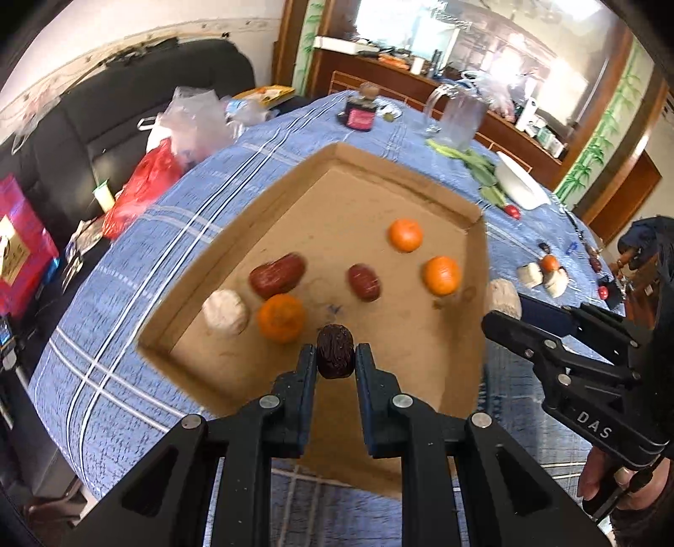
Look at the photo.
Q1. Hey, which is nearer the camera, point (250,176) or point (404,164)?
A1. point (250,176)

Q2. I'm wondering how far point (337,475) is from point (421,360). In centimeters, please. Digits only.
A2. 11.2

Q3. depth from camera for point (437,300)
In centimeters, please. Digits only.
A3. 22.4

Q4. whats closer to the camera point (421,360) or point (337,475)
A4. point (337,475)

